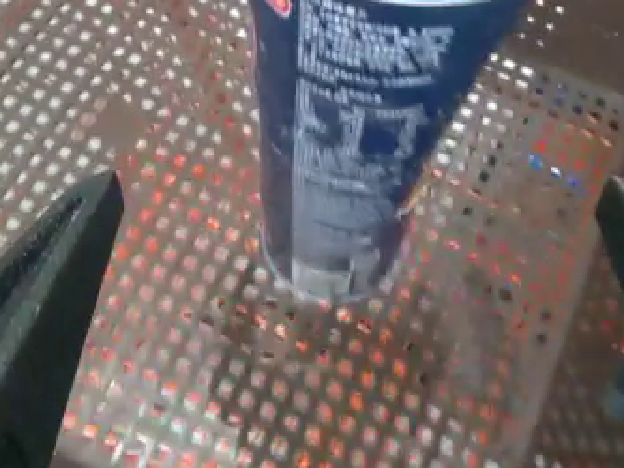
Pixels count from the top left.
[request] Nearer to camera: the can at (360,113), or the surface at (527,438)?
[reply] the can at (360,113)
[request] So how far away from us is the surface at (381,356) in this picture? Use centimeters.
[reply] 27.1 cm
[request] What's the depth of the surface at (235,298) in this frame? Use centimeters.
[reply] 27.7 cm
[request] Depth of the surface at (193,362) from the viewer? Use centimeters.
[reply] 26.7 cm
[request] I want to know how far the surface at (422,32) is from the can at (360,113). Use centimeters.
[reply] 2.6 cm
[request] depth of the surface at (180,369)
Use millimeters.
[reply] 265 mm
